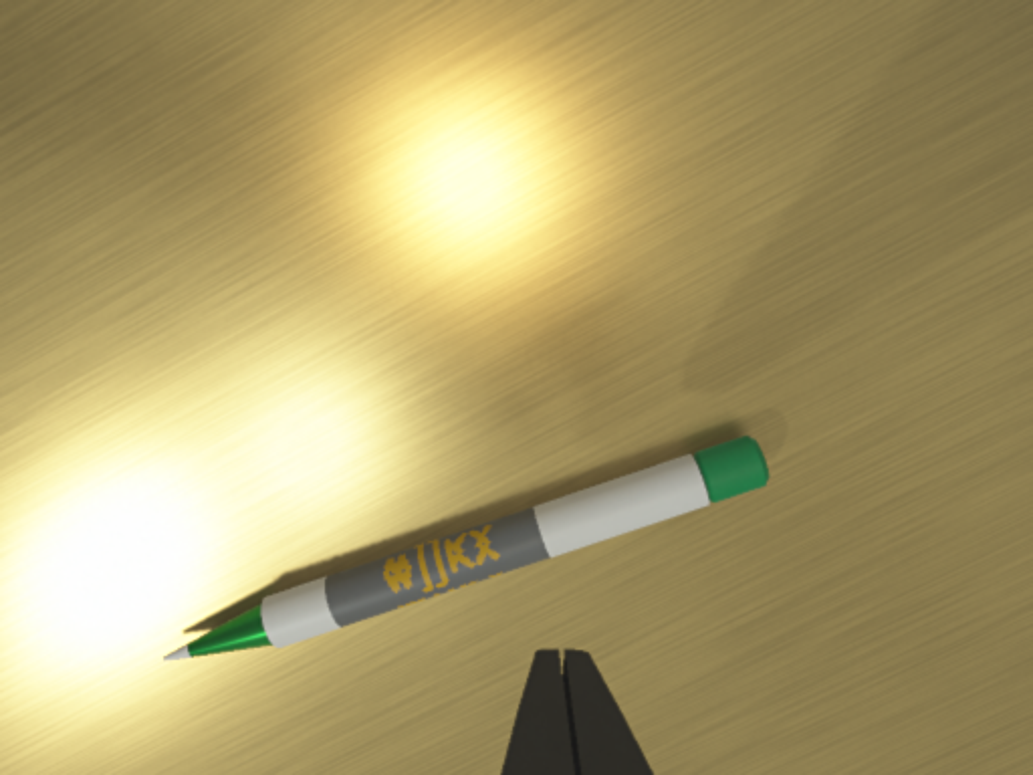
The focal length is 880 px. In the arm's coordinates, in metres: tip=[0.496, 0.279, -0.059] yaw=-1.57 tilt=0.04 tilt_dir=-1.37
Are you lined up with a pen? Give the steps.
Pen: pixel (491, 549)
Where the gripper would land: (540, 544)
Gap right in the image: about -0.009 m
Gap up in the image: about -0.001 m
Image right, in the arm's axes = (cos(yaw), sin(yaw)) = (cos(-1.57), sin(-1.57)) = (0.001, -1.000)
Image up, in the arm's axes = (-sin(yaw), cos(yaw)) = (1.000, 0.001)
Move = gap right * image right + gap up * image up = -0.009 * (0.001, -1.000) + (-0.001) * (1.000, 0.001) = (-0.001, 0.009) m
New position = tip + move = (0.496, 0.279) + (-0.001, 0.009) = (0.495, 0.288) m
Length of the move = sqrt((-0.001)^2 + 0.009^2) = 0.009 m
Lined up (within 0.02 m)? 0.009 < 0.02, so yes
